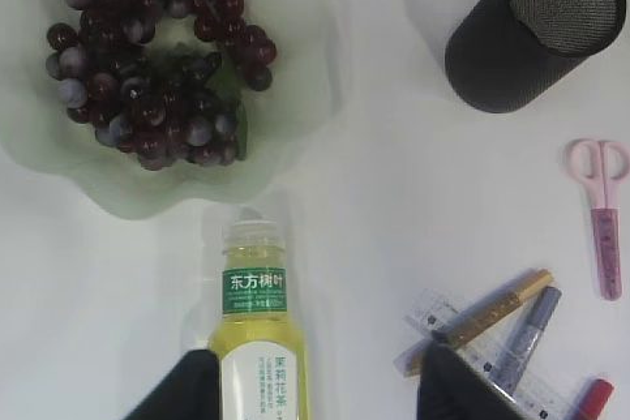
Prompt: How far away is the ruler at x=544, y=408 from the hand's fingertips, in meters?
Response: about 0.377 m

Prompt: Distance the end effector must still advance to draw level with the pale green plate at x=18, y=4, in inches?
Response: about 12.6 in

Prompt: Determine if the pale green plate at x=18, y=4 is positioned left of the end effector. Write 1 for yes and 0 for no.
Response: 1

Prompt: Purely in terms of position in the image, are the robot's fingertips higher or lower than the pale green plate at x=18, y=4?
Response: lower

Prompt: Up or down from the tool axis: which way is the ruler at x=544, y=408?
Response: down

